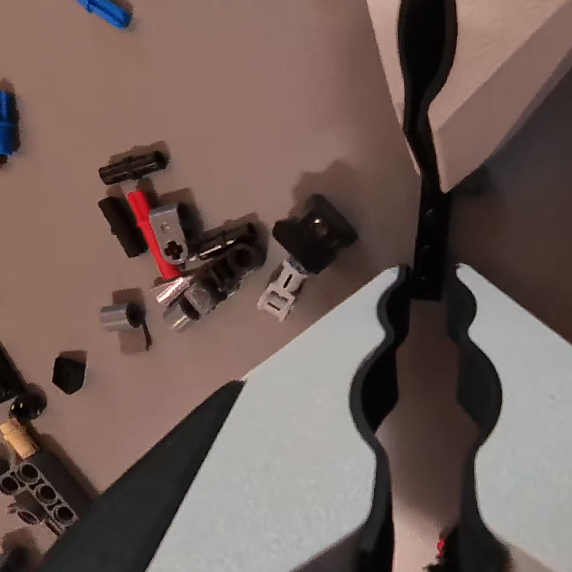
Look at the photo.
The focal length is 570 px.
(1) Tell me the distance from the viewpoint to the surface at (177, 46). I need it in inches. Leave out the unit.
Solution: 6.2
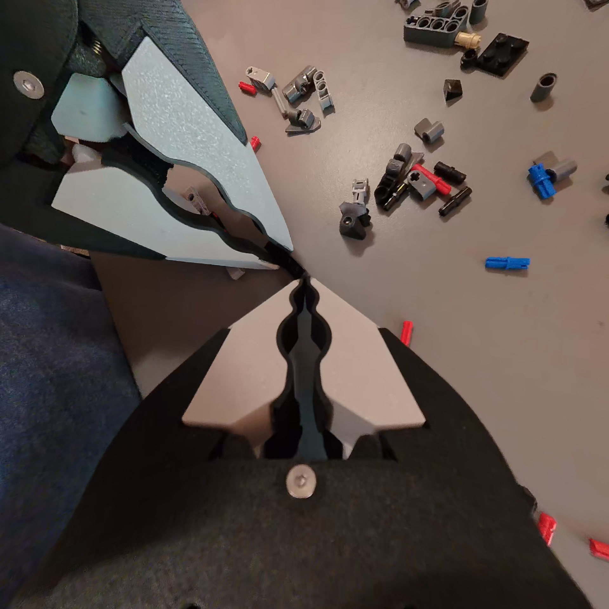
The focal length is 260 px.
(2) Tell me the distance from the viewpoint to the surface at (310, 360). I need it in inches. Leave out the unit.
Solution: 5.9
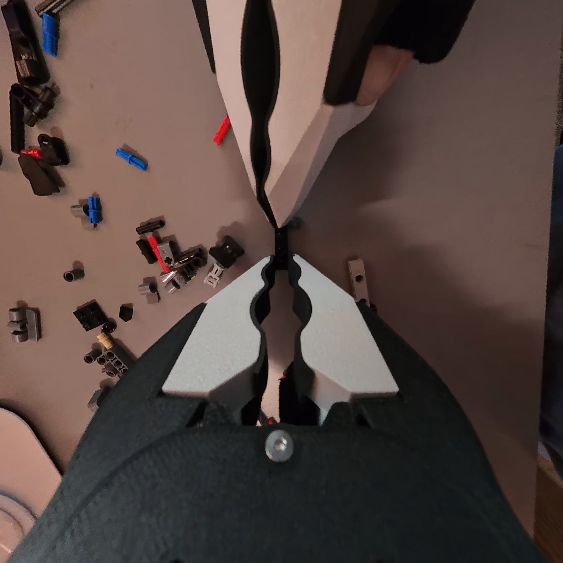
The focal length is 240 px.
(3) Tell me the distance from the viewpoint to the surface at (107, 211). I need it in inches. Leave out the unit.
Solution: 5.8
